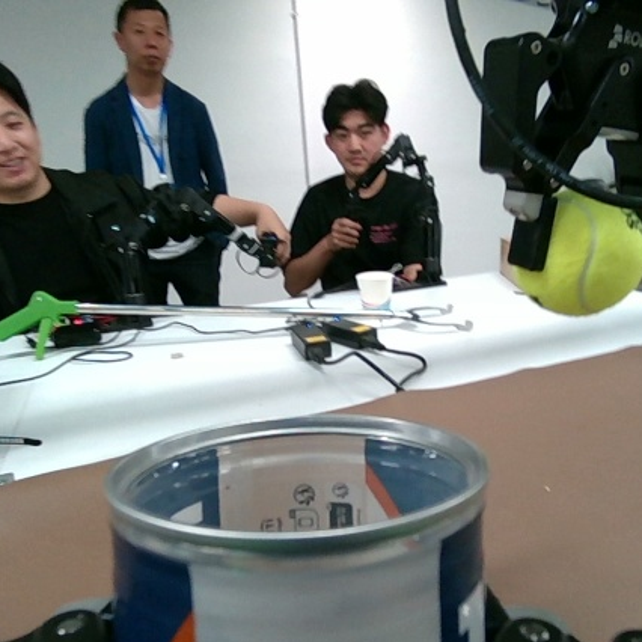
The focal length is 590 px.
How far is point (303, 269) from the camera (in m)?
1.774
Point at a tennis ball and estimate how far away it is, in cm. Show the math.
Position in the image: (596, 264)
Edge pixels: (553, 309), (618, 208)
Apparent size = √((618 - 553)² + (309 - 208)²) = 120 px
True size ≈ 6.3 cm
Distance = focal length · true size / apparent size = 590 · 6.3 / 120 = 31.0 cm
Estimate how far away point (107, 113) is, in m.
1.818
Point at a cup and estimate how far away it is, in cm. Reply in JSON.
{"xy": [374, 285], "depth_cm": 117.3}
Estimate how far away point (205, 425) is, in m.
0.712
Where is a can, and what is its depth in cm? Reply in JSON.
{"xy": [300, 553], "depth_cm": 8.2}
